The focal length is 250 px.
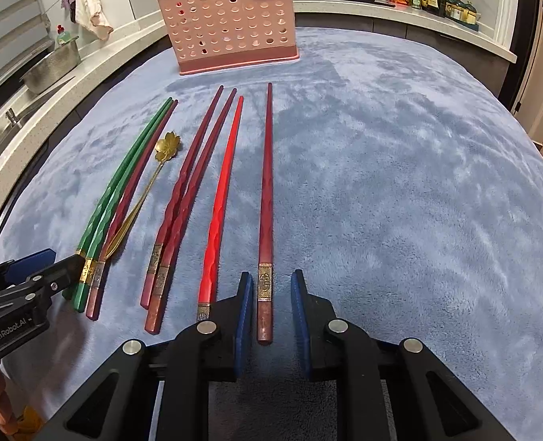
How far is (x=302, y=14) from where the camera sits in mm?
571

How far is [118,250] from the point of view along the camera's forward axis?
0.145m

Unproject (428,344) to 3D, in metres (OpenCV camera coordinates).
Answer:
(0.076, 0.060, 0.091)

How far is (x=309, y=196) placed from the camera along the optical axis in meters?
0.150

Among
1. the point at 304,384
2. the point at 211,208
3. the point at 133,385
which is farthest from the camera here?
the point at 211,208

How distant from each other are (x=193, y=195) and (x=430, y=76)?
319mm

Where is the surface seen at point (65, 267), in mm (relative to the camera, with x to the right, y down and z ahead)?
(-136, 31, 119)

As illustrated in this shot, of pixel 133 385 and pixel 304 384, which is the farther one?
pixel 304 384

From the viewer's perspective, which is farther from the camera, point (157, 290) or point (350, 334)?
point (157, 290)

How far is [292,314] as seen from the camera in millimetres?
110

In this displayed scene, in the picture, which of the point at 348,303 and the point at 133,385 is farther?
the point at 348,303

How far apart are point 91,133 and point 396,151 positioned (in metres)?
0.353

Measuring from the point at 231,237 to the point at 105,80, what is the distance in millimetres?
562

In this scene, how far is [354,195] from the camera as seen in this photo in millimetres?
145

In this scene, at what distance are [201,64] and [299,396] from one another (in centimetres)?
39.4

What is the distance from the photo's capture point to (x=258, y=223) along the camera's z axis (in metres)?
0.144

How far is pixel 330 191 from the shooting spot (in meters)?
0.150

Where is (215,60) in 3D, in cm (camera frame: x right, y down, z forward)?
(-8.1, -23.1, 29.6)

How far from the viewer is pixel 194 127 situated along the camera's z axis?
211mm

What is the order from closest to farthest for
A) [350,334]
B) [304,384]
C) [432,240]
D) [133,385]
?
[133,385]
[350,334]
[304,384]
[432,240]

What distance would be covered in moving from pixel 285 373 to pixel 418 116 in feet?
0.746

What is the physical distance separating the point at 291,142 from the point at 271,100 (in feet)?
0.223

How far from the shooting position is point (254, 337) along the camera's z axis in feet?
0.354
